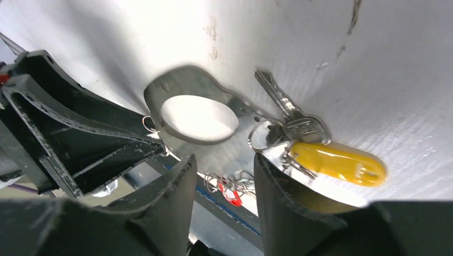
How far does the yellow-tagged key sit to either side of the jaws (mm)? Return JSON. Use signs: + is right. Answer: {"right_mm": 60}
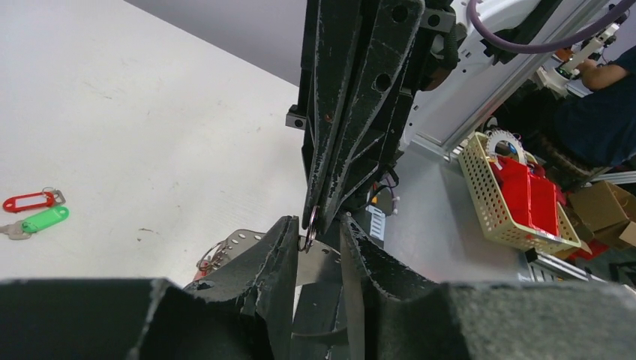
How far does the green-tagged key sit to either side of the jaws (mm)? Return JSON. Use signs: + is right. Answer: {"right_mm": -343}
